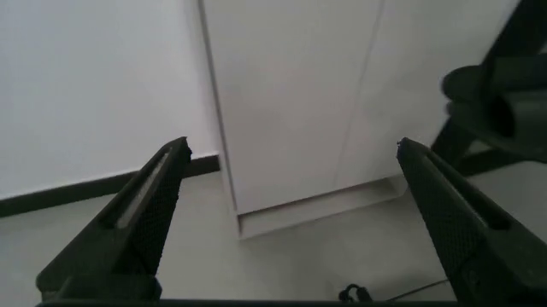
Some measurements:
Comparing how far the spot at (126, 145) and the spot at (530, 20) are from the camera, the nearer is the spot at (530, 20).
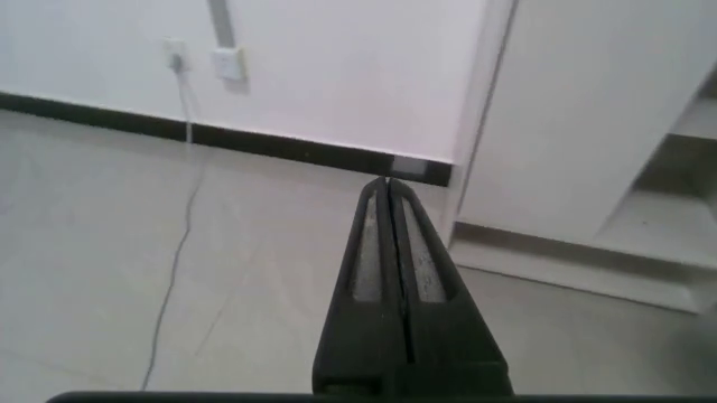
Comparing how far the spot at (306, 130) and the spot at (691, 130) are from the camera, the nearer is the spot at (691, 130).
